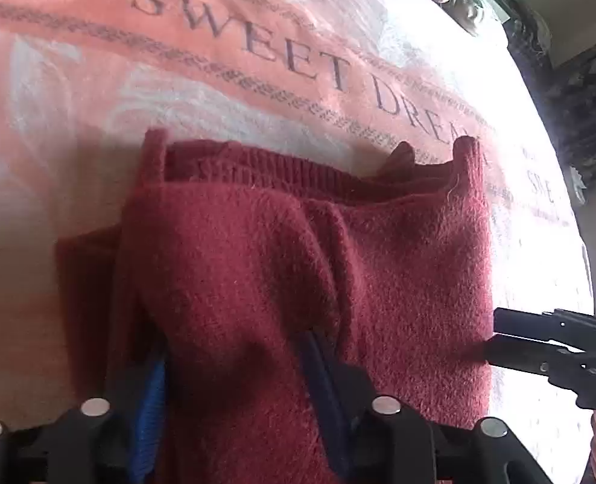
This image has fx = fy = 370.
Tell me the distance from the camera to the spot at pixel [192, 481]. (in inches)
Roughly 4.1 inches from the viewpoint.
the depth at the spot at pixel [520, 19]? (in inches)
That's 60.0 inches.
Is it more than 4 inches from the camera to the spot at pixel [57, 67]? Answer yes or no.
Yes.
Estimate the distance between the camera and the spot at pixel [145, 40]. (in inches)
Estimated at 7.8 inches.
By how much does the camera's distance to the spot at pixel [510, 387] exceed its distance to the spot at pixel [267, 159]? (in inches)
Approximately 4.9 inches.
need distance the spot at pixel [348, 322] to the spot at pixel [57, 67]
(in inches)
About 8.1 inches.
